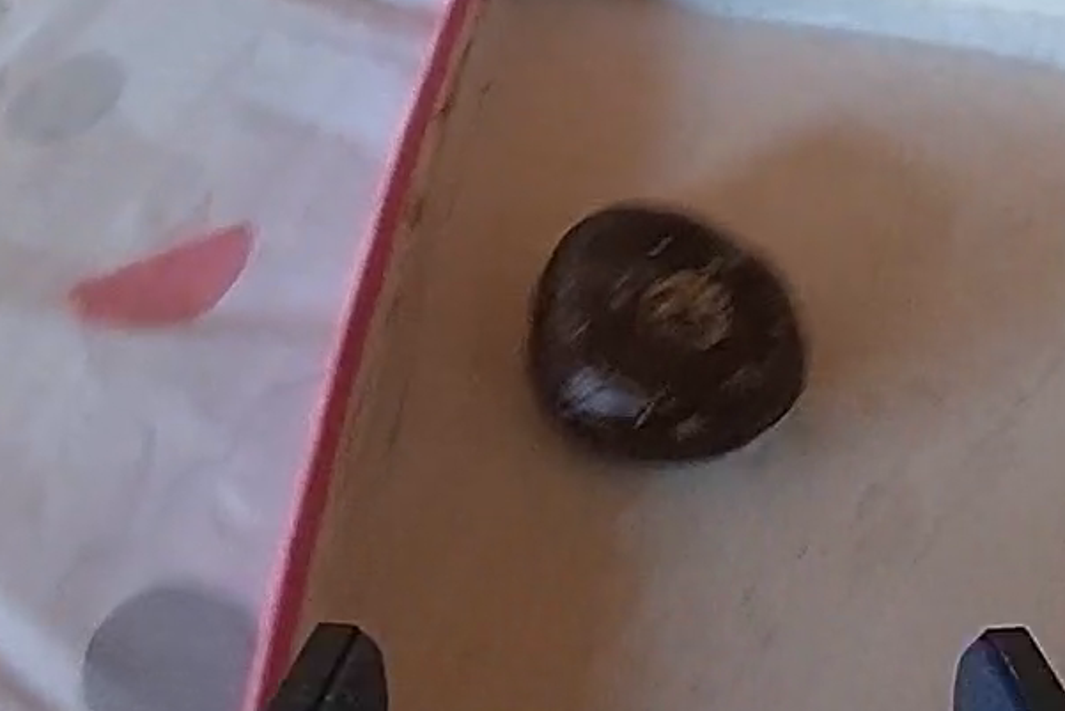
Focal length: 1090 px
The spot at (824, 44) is 0.0 cm above the table.
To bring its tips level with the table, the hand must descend 3.4 cm.
